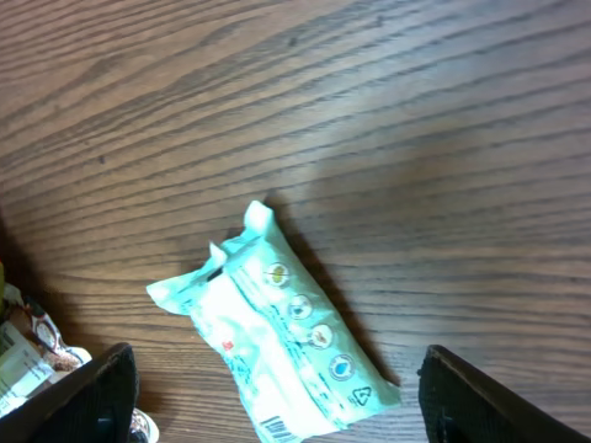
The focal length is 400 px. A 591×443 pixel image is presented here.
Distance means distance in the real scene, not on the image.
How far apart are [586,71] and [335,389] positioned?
0.172 m

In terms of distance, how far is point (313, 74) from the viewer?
186 mm

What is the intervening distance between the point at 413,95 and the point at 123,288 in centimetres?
19.9

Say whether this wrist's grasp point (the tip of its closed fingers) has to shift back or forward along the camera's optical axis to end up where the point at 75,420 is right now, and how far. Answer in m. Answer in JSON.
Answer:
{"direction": "back", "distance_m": 0.028}

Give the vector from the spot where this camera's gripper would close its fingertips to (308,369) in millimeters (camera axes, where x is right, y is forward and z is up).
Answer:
(11, 97, -37)

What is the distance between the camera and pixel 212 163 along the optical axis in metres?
0.209

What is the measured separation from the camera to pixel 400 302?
203mm

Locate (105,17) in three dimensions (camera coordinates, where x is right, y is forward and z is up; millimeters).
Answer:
(-100, 204, 108)

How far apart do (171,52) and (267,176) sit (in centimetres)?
8.0

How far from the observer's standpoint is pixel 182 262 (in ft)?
0.754

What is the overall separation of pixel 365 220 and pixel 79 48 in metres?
0.180

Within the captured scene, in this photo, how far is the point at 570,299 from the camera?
0.601ft

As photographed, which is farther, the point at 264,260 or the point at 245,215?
the point at 245,215

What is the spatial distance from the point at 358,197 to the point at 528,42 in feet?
0.304

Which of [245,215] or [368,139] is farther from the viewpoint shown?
[245,215]

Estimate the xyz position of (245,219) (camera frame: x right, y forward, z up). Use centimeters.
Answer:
(-2.4, 19.3, 0.1)

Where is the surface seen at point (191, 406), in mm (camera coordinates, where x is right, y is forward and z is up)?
(-68, 256, -120)

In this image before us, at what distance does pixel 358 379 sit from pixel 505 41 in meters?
0.162

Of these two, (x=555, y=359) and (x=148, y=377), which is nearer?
(x=555, y=359)

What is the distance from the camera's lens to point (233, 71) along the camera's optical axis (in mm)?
194

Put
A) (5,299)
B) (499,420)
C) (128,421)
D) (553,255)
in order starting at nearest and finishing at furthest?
(499,420)
(128,421)
(553,255)
(5,299)

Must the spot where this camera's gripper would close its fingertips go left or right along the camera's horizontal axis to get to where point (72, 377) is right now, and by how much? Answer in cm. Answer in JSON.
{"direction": "left", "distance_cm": 3.7}

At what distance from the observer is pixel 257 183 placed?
0.206 m

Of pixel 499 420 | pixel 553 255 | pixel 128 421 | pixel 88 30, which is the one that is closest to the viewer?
pixel 499 420

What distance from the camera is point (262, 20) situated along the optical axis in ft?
0.607

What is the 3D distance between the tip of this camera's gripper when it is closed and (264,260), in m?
0.090

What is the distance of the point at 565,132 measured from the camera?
0.168 metres
